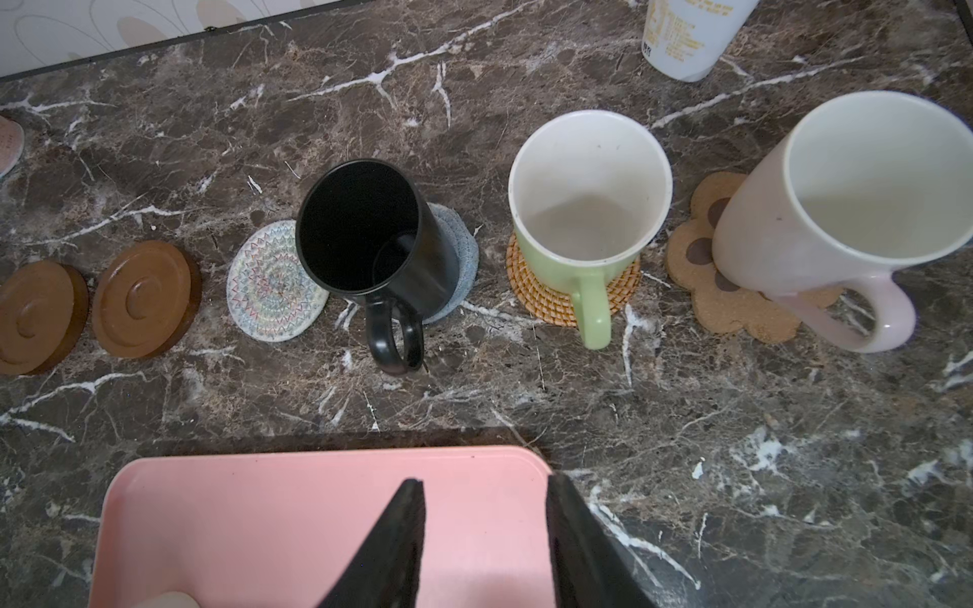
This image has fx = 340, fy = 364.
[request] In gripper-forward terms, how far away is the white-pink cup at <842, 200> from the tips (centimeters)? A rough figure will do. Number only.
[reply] 15
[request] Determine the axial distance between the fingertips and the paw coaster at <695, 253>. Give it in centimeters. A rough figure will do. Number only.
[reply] 19
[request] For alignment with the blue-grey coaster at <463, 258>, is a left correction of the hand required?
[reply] Yes.
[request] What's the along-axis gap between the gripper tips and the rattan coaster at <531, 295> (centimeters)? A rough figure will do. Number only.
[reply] 19
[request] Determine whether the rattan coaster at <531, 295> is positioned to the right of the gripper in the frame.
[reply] Yes.
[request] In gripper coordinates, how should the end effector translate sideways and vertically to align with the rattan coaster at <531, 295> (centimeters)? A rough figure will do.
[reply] right: 4 / down: 3
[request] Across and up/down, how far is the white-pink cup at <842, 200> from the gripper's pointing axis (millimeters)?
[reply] right: 214 / up: 47
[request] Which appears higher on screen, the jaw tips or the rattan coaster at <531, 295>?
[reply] The rattan coaster at <531, 295>.
